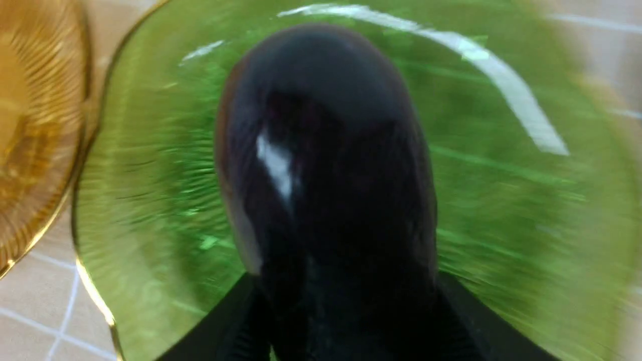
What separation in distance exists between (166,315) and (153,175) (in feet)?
0.24

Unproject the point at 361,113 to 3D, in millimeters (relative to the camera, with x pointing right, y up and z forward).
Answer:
(6, 14, 85)

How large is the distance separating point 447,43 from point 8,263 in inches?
10.03

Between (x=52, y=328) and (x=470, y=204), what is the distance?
24.1 cm

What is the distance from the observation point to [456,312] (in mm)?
92

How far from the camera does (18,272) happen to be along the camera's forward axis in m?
0.26

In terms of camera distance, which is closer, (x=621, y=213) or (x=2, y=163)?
(x=621, y=213)

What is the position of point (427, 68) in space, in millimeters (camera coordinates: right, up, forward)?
(47, 59, 222)

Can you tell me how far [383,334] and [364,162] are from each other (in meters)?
0.04

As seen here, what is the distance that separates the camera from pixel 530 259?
21.7 cm

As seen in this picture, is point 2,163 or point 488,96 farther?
point 2,163

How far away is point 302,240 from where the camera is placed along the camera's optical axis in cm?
8.5

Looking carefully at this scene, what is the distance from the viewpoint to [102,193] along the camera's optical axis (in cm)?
23.3

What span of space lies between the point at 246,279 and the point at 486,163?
0.508ft

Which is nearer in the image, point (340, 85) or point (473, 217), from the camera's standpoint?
point (340, 85)

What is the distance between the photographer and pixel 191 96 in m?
0.24

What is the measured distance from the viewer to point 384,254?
91 mm

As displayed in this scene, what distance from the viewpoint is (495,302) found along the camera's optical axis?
8.73 inches

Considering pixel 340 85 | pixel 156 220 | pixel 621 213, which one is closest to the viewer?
pixel 340 85

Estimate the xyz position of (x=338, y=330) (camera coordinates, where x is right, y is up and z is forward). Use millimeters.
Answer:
(2, -29, 93)

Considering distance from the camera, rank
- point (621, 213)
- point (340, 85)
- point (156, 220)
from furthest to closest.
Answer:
point (156, 220) > point (621, 213) > point (340, 85)

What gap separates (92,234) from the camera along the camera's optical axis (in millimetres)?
230

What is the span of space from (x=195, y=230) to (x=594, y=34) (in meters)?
0.22
